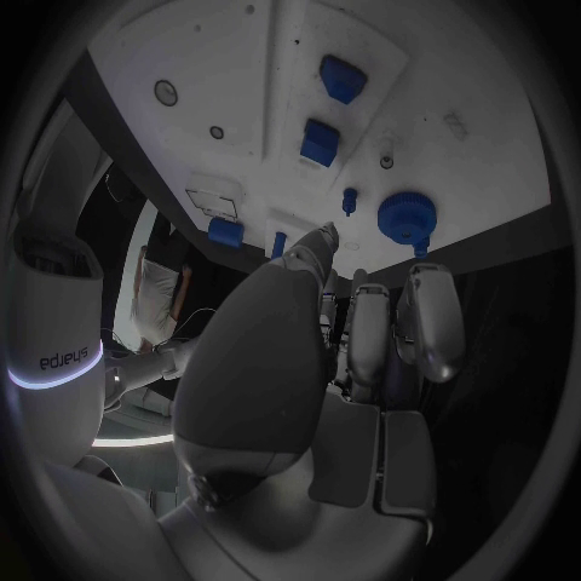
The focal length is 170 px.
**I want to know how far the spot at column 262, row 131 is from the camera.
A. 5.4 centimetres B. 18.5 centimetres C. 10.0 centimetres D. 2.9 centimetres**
C. 10.0 centimetres

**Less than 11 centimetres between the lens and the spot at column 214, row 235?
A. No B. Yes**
A. No

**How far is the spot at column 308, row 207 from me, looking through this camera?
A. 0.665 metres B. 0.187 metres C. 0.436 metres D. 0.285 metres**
B. 0.187 metres

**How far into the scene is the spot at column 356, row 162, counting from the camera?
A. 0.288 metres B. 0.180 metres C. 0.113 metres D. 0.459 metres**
C. 0.113 metres

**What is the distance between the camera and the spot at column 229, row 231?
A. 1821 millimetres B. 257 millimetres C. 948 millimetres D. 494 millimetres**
B. 257 millimetres

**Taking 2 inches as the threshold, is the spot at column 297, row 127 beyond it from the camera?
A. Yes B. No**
A. Yes

